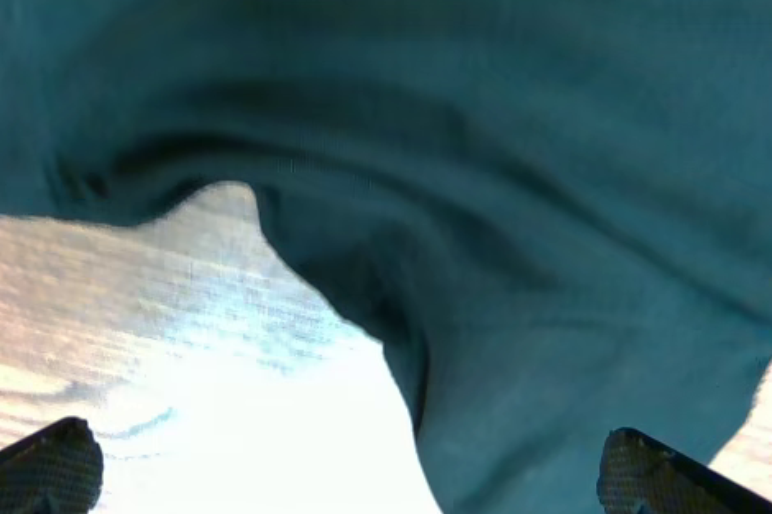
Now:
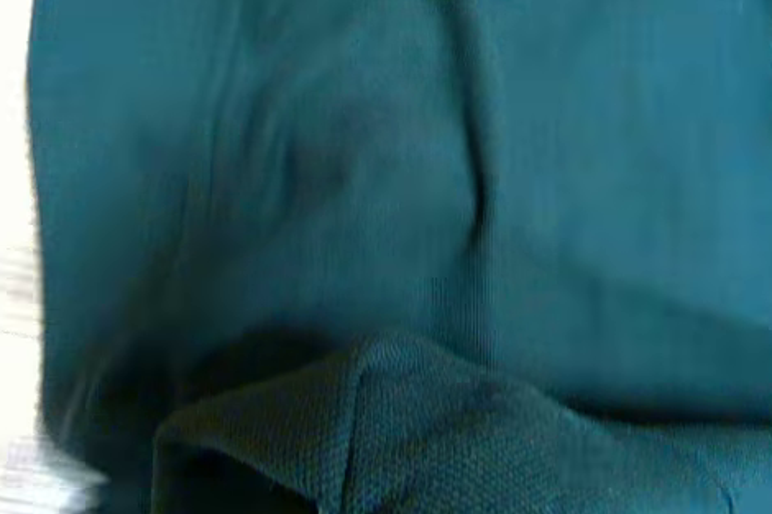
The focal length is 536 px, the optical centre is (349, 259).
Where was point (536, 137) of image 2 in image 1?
out of view
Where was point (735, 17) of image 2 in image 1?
out of view
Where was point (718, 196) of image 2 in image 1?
out of view
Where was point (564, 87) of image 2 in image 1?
out of view
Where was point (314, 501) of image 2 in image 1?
on the gripper
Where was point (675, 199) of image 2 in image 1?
out of view
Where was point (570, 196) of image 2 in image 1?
out of view
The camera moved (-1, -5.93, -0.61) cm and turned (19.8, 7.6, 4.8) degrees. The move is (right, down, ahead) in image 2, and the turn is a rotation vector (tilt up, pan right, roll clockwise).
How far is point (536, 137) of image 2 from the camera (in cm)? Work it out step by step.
In image 1: out of view, so can't triangulate
Depth by eye: about 17.8 cm
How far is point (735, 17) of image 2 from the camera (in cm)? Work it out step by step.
In image 1: out of view, so can't triangulate
Depth by eye: about 19.0 cm
